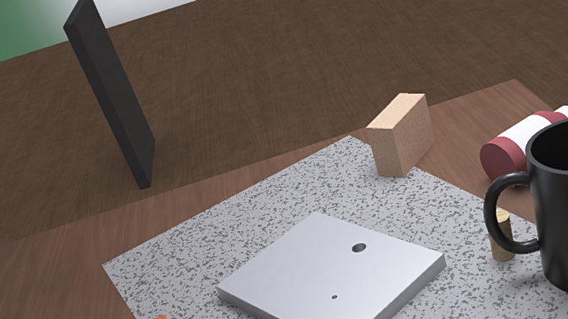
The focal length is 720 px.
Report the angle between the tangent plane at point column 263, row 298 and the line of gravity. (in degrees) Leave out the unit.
90
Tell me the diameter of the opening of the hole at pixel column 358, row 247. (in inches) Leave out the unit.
0.5
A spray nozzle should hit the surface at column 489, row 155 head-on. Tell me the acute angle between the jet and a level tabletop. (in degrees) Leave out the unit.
0
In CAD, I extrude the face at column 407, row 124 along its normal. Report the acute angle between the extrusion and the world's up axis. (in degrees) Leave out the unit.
90
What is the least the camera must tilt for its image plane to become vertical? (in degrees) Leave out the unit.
26
